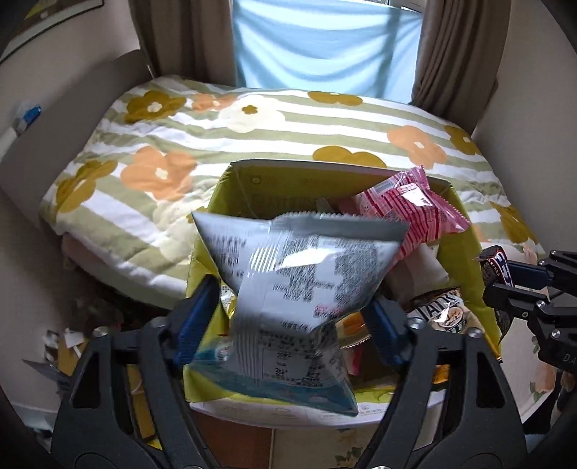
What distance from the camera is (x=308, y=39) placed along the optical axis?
97.0cm

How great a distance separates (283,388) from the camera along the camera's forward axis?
8.8 cm

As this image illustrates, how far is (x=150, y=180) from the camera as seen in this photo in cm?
57.8

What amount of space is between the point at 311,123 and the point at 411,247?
76.2 cm

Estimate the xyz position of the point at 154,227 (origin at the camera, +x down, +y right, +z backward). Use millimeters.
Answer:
(18, -353, -513)

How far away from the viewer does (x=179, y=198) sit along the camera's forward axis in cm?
59.6

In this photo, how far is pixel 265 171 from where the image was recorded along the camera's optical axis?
25.5 cm

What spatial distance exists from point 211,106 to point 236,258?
1.044m

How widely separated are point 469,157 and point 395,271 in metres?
1.016

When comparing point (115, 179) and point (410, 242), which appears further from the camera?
point (115, 179)

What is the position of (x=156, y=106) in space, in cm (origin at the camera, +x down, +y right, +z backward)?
(-52.8, -61.3, -80.2)

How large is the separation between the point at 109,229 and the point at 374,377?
2.055ft

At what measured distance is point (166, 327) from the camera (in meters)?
0.067

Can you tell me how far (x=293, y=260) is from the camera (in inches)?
3.59

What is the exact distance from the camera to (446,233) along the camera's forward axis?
17.8 cm

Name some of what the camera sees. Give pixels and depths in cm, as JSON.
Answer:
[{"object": "silver snack bag", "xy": [296, 289], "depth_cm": 8.5}, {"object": "bed", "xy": [252, 126], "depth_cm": 80.4}, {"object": "yellow box", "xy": [465, 260], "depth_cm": 21.3}]

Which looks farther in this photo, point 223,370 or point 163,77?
point 163,77
